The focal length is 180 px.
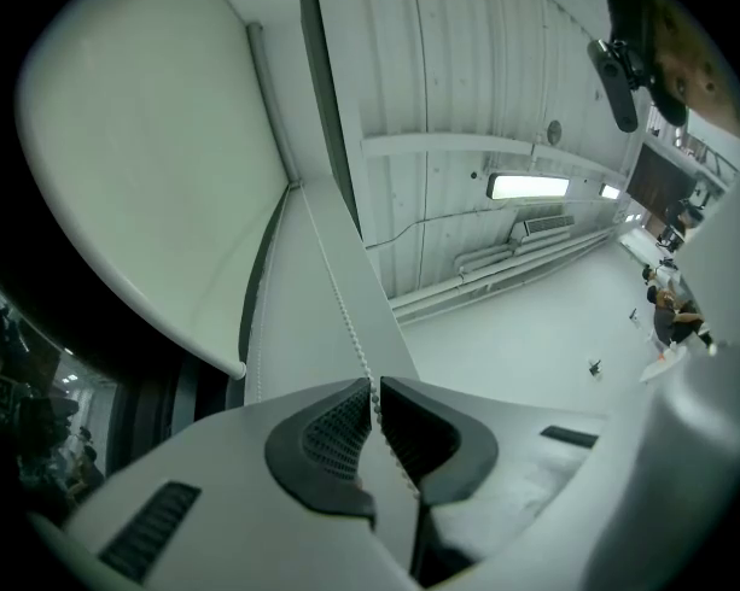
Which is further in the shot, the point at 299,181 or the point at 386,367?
the point at 299,181

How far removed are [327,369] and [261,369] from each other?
0.339 feet

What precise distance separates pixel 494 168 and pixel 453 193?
1.590 ft

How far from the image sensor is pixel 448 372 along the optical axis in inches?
71.26

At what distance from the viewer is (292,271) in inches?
14.17

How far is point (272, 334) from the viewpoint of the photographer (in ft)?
0.89

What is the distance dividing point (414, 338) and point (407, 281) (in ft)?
2.19

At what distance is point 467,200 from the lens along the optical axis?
4.730 feet

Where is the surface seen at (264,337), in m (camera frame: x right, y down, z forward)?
(-0.169, 0.068, 0.269)

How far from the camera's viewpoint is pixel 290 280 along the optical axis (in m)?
0.34

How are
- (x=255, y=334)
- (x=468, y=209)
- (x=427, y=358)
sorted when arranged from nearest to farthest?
(x=255, y=334) → (x=468, y=209) → (x=427, y=358)

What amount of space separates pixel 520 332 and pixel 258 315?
101.79 inches

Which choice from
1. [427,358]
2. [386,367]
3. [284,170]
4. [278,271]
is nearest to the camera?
[386,367]

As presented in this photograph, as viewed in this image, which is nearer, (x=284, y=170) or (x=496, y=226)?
(x=284, y=170)

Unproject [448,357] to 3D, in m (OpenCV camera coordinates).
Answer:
(0.872, 0.701, 1.884)

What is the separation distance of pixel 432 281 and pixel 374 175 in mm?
1472

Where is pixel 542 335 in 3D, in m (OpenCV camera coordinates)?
(2.154, 0.524, 1.732)

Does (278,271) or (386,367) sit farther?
(278,271)

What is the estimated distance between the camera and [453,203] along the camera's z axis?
143.1cm

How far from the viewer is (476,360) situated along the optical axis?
5.921 feet

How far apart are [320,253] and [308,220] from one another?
19.4 centimetres

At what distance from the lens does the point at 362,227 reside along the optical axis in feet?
4.00

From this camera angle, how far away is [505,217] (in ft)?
5.52
